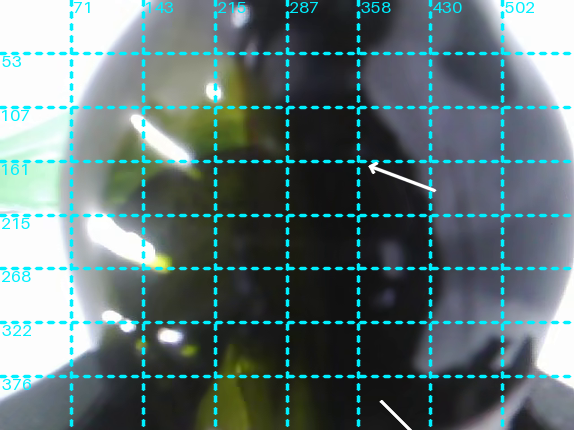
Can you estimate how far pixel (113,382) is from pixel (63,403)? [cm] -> 0.9
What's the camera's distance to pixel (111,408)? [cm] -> 6.9
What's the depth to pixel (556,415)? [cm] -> 6.4
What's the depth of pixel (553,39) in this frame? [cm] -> 15.6
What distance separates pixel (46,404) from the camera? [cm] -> 6.7
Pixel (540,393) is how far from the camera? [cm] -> 7.1
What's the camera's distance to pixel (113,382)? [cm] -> 7.4
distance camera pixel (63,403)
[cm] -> 6.7
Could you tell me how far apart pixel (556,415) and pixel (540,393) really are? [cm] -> 0.8
